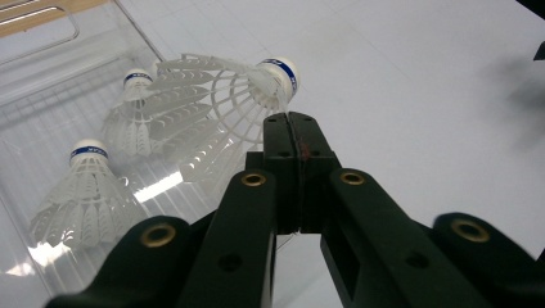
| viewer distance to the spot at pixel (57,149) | 23.7 cm |
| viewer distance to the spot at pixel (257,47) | 32.0 cm |
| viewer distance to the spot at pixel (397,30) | 36.9 cm |
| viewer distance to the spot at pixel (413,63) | 34.6 cm |
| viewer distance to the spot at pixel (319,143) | 9.9 cm |
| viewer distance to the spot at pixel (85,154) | 20.8 cm |
